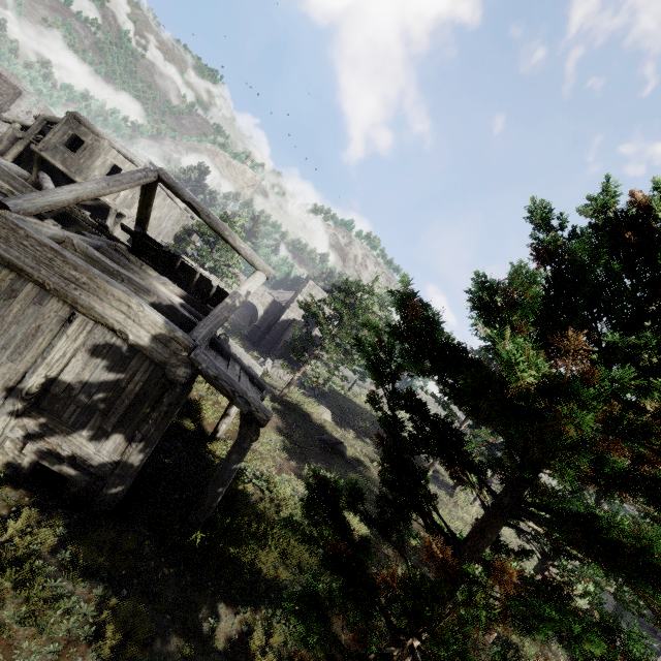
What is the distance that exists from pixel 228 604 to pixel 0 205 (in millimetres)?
9430

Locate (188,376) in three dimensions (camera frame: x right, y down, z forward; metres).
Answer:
(-3.15, 1.02, 7.32)

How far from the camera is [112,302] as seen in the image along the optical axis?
6961 millimetres

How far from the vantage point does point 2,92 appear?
105 feet

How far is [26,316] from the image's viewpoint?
259 inches

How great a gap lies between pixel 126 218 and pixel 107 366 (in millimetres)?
18903

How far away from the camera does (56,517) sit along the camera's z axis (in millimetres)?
6348

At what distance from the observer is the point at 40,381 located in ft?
21.8

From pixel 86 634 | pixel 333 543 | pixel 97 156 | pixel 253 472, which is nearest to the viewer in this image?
pixel 333 543

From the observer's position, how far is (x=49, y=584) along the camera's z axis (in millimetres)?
5266

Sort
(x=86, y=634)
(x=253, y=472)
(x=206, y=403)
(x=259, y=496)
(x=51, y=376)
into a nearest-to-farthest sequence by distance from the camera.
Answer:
1. (x=86, y=634)
2. (x=51, y=376)
3. (x=259, y=496)
4. (x=253, y=472)
5. (x=206, y=403)

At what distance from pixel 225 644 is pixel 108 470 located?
4129 mm

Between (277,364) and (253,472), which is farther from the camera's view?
(277,364)

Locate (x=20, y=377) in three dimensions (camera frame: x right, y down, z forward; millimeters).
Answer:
(-6243, 945, 6648)

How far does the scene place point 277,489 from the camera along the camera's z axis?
11.6m

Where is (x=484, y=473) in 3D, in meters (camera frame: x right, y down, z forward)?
(2.98, 2.76, 6.39)

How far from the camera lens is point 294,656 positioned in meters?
3.87

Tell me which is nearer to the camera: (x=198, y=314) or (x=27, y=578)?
(x=27, y=578)

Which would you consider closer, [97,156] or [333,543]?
[333,543]

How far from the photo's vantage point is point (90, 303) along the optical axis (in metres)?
6.78

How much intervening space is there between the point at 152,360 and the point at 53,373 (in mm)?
1828

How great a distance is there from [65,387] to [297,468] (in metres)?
9.87

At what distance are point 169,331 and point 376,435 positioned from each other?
493cm
